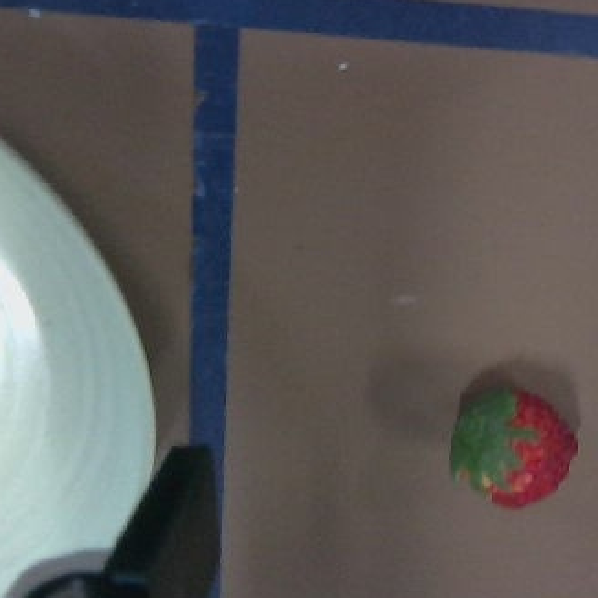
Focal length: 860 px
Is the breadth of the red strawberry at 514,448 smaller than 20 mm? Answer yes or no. no
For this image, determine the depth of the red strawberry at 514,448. 221 mm
